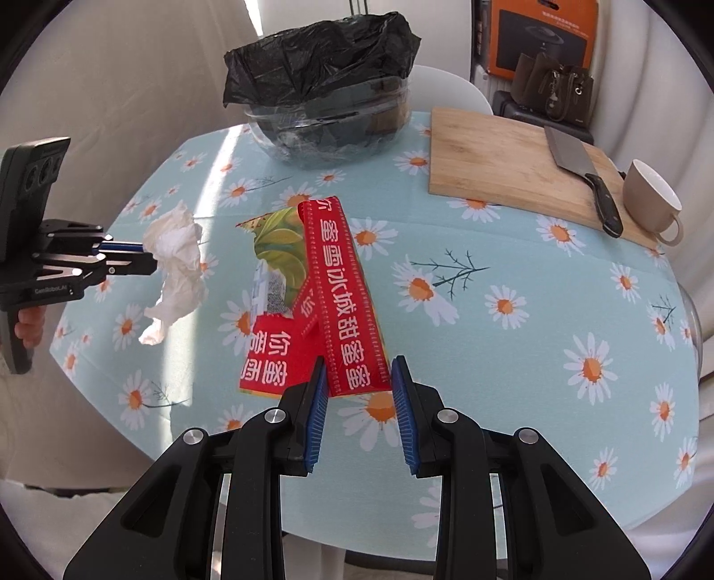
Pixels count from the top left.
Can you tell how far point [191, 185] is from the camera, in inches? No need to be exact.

About 15 inches from the camera.

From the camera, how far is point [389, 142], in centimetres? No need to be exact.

33 centimetres from the camera.

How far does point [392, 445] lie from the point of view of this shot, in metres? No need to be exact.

About 0.16 metres.

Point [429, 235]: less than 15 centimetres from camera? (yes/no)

No.

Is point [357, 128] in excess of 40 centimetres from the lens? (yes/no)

No.

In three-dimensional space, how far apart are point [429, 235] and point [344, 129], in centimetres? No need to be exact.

Approximately 16 centimetres.

